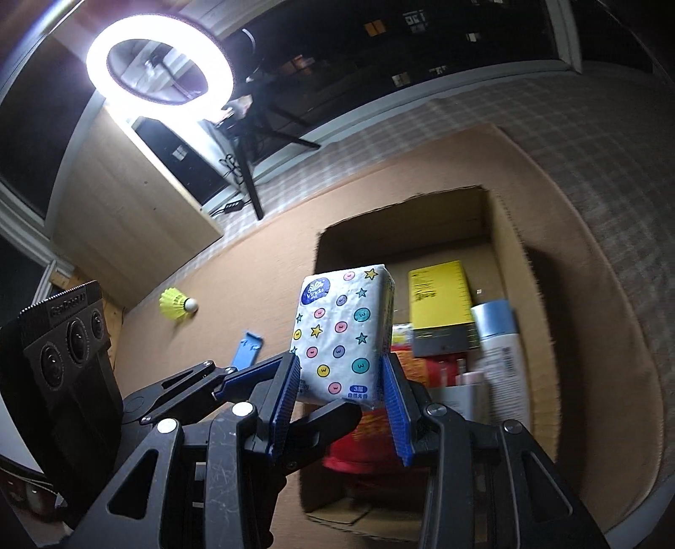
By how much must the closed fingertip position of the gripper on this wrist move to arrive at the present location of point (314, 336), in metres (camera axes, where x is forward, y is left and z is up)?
(0.003, 0.013, 0.014)

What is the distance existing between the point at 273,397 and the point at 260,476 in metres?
0.03

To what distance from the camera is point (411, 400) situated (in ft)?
0.28

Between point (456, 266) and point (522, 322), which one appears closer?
point (522, 322)

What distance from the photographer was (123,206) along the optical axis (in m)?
0.41

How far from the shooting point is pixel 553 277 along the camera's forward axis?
6.93 inches

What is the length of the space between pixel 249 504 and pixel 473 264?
24.0 centimetres

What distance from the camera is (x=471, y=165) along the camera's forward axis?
270mm

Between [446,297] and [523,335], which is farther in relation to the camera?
[446,297]

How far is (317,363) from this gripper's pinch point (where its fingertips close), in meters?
0.01

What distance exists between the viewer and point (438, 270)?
22.5cm

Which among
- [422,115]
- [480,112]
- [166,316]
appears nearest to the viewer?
[480,112]

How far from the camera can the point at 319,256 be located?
237 mm

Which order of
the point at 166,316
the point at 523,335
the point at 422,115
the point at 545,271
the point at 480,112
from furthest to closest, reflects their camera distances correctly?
the point at 166,316
the point at 422,115
the point at 480,112
the point at 545,271
the point at 523,335

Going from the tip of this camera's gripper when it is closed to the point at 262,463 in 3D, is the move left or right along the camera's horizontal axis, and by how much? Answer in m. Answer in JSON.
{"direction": "left", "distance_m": 0.024}

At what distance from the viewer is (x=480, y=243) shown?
222 mm

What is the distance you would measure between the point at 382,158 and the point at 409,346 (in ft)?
0.99

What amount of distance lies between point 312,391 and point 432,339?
0.10 m

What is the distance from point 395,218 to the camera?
227 millimetres

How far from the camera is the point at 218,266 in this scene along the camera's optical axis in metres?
0.45

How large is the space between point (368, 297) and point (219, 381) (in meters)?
0.10

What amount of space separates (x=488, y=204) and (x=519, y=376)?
0.465ft

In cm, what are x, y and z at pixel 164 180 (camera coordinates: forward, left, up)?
(38.4, 33.4, 21.8)

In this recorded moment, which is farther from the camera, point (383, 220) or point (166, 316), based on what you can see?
point (166, 316)

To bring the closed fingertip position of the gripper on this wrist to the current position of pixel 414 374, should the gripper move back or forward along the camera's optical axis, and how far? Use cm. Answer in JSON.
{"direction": "forward", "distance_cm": 3.5}

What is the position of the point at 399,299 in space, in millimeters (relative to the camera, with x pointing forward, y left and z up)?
(241, -58, -6)

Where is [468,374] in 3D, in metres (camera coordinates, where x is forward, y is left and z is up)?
(0.148, -0.084, -0.053)
